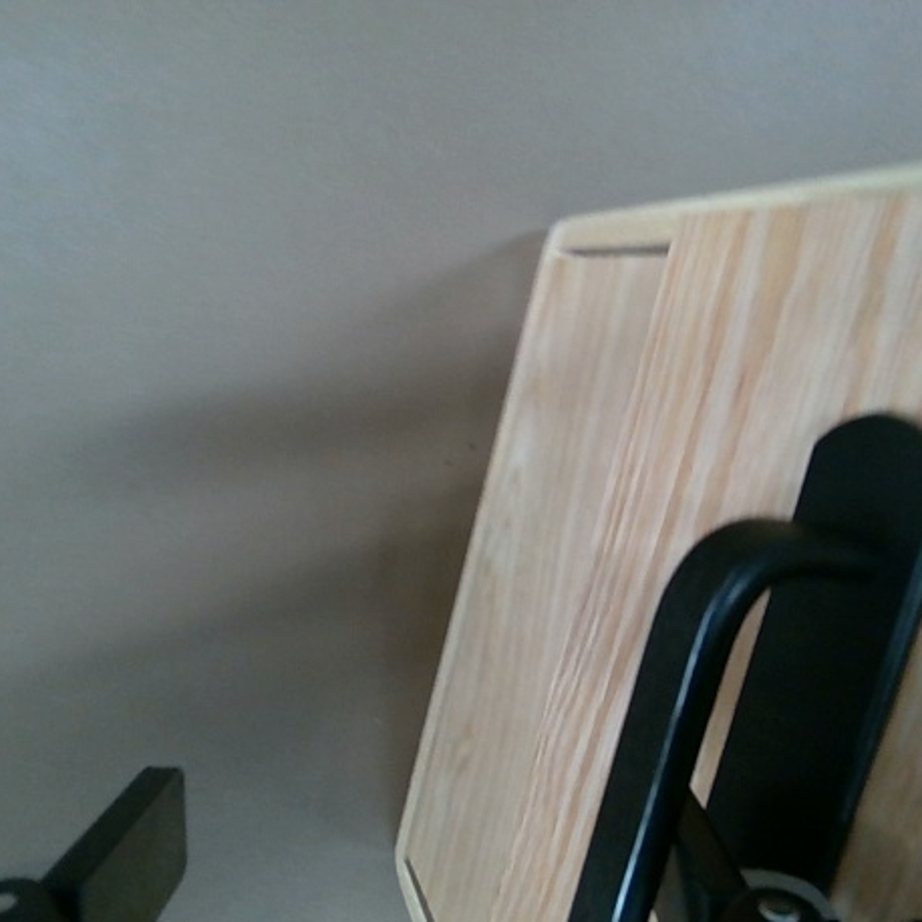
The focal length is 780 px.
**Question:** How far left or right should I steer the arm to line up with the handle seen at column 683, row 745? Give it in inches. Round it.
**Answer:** 2 in to the right.

